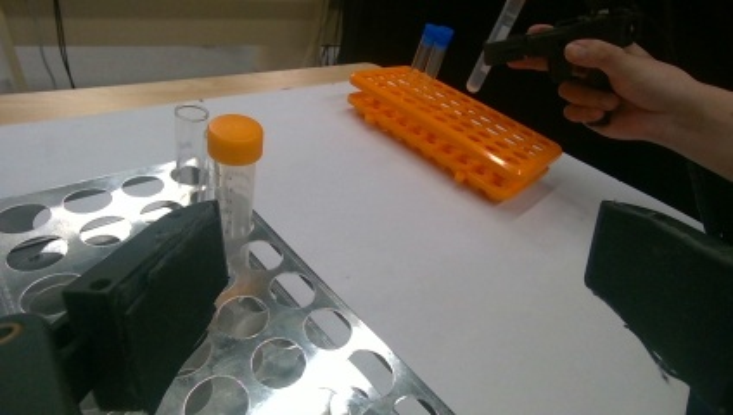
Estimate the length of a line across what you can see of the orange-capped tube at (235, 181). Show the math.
Actual size ≈ 6.7 cm
Edge pixels: (235, 114), (235, 275)
Apparent size = 275 - 114 = 161 px
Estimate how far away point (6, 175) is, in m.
0.267
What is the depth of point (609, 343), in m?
0.275
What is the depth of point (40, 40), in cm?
116.4
